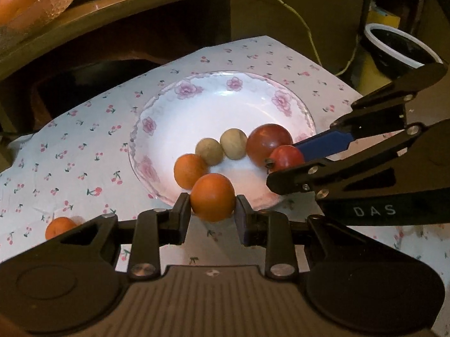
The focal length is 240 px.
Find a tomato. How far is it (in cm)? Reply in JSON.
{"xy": [285, 156], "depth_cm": 16.0}
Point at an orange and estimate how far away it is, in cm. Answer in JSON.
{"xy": [213, 194], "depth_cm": 14.5}
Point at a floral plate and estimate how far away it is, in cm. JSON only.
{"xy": [197, 108], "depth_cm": 27.4}
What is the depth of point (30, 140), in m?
0.27
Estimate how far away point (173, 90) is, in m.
0.27
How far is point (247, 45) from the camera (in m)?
0.38
